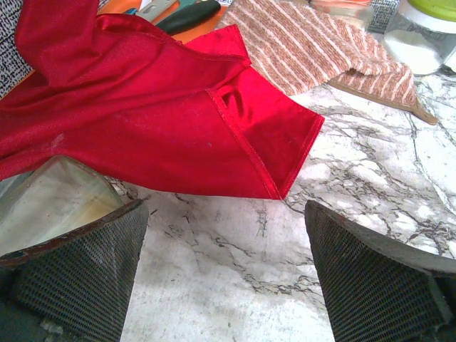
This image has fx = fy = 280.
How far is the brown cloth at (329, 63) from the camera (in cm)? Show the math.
True size ~ 25.1 cm
Endpoints: (222, 17), (417, 102)
Apparent size = sqrt((417 - 222)**2 + (102 - 17)**2) = 213 px
Distance from the camera = focal length * true size / apparent size = 280 * 25.1 / 213 = 33.0 cm
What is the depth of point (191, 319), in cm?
18.8
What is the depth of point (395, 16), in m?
0.335
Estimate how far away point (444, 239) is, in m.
0.230
